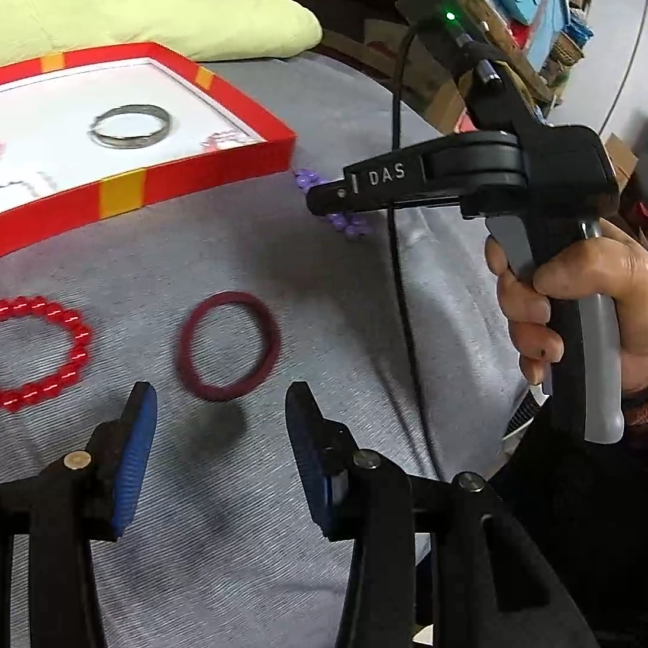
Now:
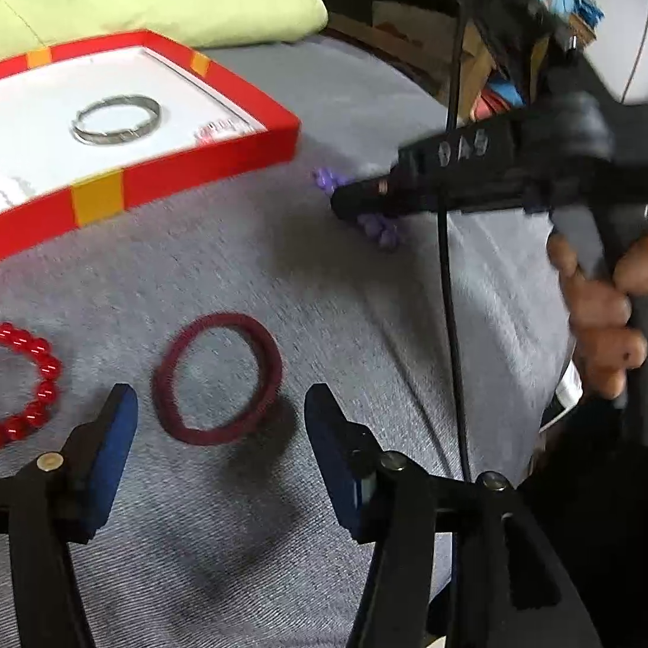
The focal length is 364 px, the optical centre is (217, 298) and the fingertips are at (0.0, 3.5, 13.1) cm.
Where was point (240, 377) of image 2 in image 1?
[245, 345]
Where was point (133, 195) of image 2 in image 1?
[150, 193]
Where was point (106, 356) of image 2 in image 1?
[131, 326]
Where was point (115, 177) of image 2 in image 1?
[135, 176]
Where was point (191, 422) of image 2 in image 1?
[206, 381]
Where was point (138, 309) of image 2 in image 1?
[157, 289]
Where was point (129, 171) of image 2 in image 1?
[148, 171]
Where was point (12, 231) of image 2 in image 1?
[39, 219]
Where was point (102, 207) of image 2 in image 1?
[123, 202]
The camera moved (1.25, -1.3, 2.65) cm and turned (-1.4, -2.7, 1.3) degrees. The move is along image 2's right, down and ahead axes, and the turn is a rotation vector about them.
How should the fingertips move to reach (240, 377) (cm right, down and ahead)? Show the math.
Same point in image 1: (245, 345)
Lens distortion: small
Without the rotation = (245, 345) rotated by (1.4, 2.7, -1.3) degrees = (263, 335)
Disparity in y = 335 - 377 = -42 px
Pixels from centre = 335 - 298 = 37 px
Depth = (focal length * move down - pixels from centre * move ahead) / disparity = (364 * (-1.3) - 37 * 2.65) / (-42) = (-473.2 - 98.05) / (-42) = -571.25 / (-42) = 13.6 cm
Right of the camera = (x - centre x) * depth / focal length = (240 - 217) * 13.6 / 364 = 0.9 cm
Down from the camera = (y - centre y) * depth / focal length = (377 - 298) * 13.6 / 364 = 3.0 cm
Offset = (right, down, depth) - fingertips = (0.9, 3.0, 13.6) - (0.0, 3.5, 13.1) = (0.9, -0.5, 0.5) cm
Would closing now pinch that exact spot? maybe
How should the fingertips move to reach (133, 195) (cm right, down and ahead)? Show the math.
Same point in image 1: (150, 193)
Lens distortion: small
Without the rotation = (150, 193) rotated by (1.4, 2.7, -1.3) degrees = (165, 186)
Disparity in x = 165 - 133 = 32 px
Pixels from centre = 165 - 217 = -52 px
Depth = (focal length * move right - pixels from centre * move ahead) / disparity = (364 * 1.25 - (-52) * 2.65) / 32 = (455 - (-137.8)) / 32 = 592.8 / 32 = 18.5 cm
Right of the camera: about -4.5 cm
Down from the camera: about -5.5 cm
Offset = (right, down, depth) - fingertips = (-4.5, -5.5, 18.5) - (0.0, 3.5, 13.1) = (-4.5, -9.0, 5.4) cm
Would closing now pinch that exact spot? no
